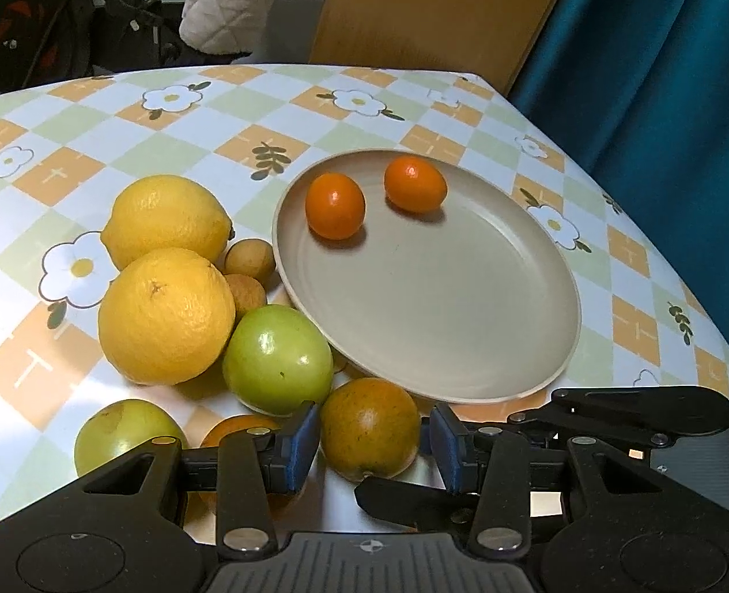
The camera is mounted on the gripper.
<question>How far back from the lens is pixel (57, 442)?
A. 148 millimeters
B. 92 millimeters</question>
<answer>A.</answer>
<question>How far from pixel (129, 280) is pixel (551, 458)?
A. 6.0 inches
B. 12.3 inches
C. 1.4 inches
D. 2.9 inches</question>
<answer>A.</answer>
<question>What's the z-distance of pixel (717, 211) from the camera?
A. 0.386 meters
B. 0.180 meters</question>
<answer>A.</answer>
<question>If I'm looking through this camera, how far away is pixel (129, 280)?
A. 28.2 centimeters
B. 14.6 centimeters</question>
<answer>B.</answer>
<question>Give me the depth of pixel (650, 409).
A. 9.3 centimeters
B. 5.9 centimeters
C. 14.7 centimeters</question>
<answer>C.</answer>
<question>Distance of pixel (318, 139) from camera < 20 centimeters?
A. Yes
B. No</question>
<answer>B.</answer>
